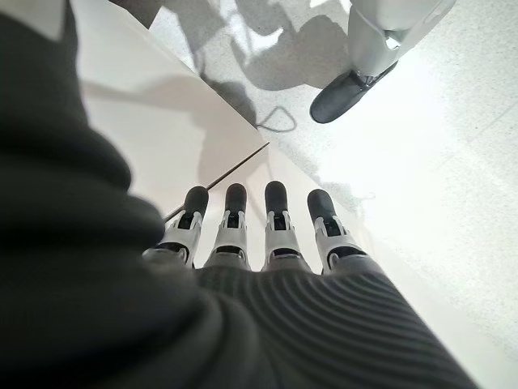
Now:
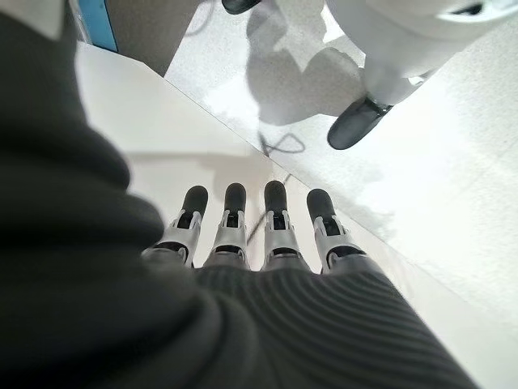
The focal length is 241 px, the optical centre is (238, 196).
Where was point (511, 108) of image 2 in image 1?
[487, 95]
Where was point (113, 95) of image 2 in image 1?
[89, 35]
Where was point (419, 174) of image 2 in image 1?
[393, 153]
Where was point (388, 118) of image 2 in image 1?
[371, 93]
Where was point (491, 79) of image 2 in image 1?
[472, 64]
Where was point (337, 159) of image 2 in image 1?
[317, 132]
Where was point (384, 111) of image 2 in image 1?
[367, 86]
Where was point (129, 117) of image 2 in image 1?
[105, 59]
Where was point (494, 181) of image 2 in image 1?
[461, 165]
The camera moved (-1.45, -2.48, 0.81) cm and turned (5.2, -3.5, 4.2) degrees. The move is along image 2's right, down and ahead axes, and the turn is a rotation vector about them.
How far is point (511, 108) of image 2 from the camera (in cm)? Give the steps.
In image 1: (487, 95)
Lens distortion: too large to triangulate
Depth by eye ≈ 42.3 cm
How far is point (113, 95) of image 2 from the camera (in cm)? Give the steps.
In image 1: (89, 35)
Lens distortion: small
Without the rotation = (89, 35) rotated by (-5.2, 3.5, -4.2) degrees = (106, 79)
Shift in y = 79 − 95 = -16 px
Pixels from centre = 79 − 196 = -117 px
Depth = (focal length × move down − pixels from centre × move ahead) / shift = (241 × (-2.48) − (-117) × 0.81) / (-16) = (-597.68 − (-94.77)) / (-16) = -502.91 / (-16) = 31.4 cm
